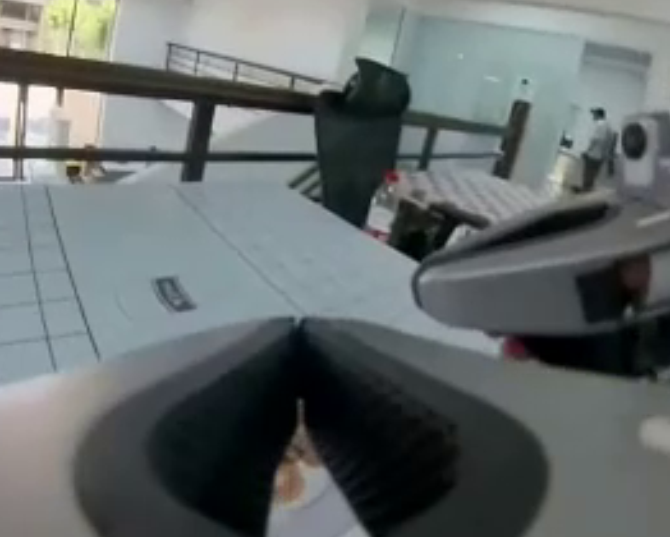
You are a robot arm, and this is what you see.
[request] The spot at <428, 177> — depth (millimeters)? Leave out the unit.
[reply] 1763
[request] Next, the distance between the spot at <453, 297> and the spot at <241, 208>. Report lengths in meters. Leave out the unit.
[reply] 0.796
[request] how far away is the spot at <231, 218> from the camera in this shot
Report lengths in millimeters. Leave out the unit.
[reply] 819
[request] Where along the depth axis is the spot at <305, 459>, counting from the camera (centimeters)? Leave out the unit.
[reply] 39.6
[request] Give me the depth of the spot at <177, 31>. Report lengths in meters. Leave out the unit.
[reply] 4.308
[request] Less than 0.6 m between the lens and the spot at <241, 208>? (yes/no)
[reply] no
